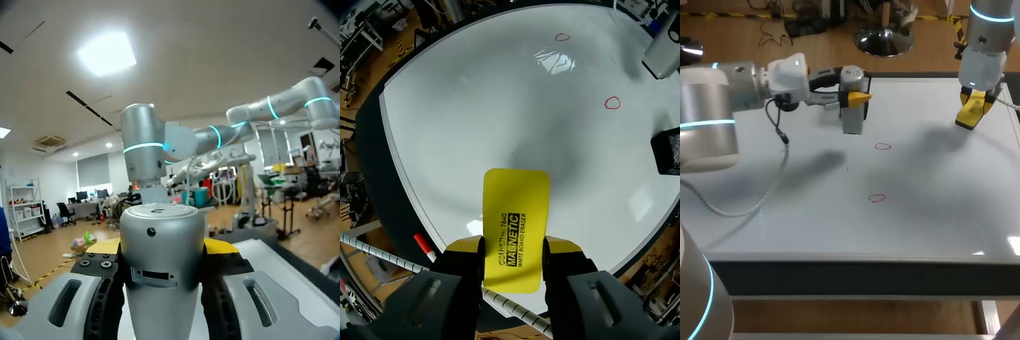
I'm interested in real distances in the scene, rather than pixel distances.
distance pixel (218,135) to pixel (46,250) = 3.42 meters
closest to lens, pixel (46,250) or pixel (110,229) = Pixel (46,250)
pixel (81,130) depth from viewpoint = 3.24 meters
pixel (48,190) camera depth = 3.81 meters
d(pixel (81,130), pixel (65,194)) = 2.80 meters
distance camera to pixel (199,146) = 0.50 meters
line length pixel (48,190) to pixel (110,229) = 2.67 meters
